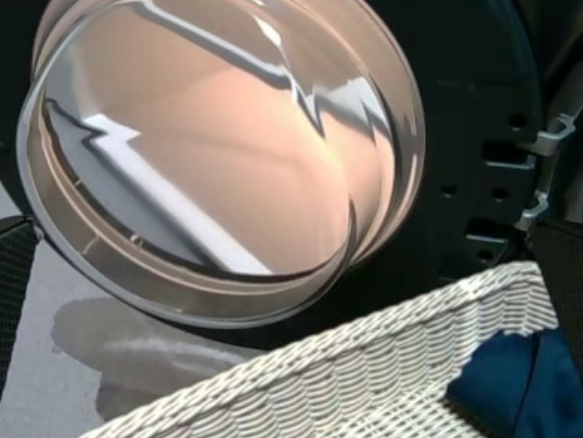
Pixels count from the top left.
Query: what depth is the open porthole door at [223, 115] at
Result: Roughly 36.6 cm.
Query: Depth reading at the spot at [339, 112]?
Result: Roughly 35.3 cm.
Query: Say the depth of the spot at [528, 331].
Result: Roughly 45.3 cm.
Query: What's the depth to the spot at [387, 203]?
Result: Roughly 40.2 cm.
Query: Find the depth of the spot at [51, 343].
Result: Roughly 79.6 cm.
